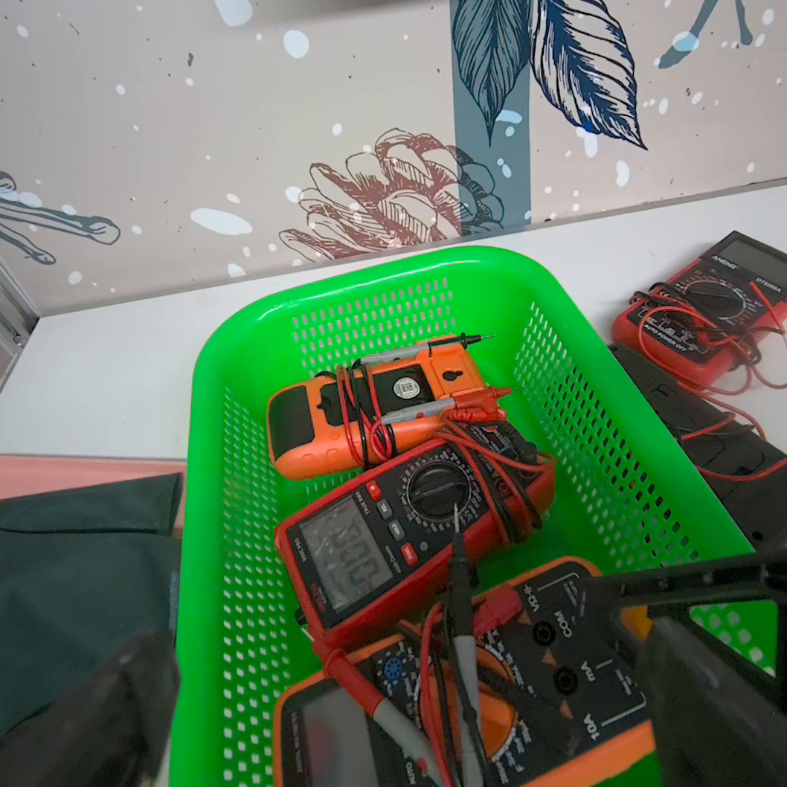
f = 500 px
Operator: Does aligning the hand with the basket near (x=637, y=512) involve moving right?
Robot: yes
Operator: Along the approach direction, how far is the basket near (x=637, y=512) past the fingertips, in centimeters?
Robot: 15.3
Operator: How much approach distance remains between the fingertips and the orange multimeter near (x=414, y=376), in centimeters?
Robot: 28.4
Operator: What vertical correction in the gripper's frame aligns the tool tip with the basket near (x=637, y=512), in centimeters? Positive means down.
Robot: 11.0
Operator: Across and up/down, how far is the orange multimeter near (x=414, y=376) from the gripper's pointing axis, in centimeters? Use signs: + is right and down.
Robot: 0.5, 9.9
